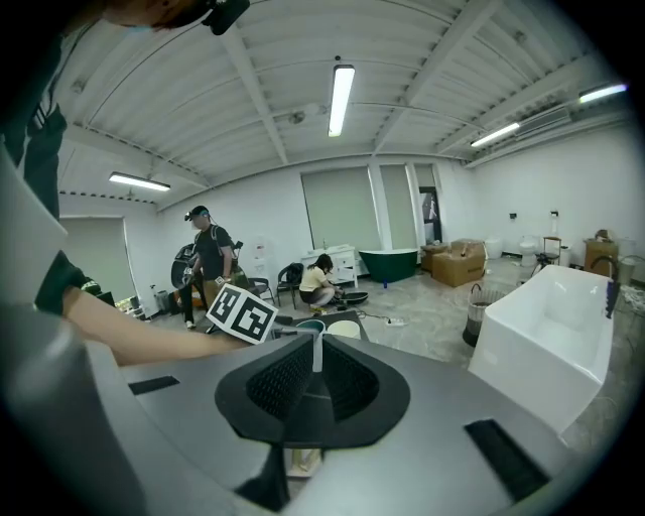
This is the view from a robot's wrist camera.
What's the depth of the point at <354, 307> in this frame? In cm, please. 213.2
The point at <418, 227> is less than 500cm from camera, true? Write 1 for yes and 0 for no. 1
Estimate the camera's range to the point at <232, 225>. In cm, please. 310.1
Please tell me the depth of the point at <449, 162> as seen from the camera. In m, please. 2.959
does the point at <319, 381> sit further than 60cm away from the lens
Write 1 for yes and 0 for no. 0
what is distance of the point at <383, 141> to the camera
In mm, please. 2373
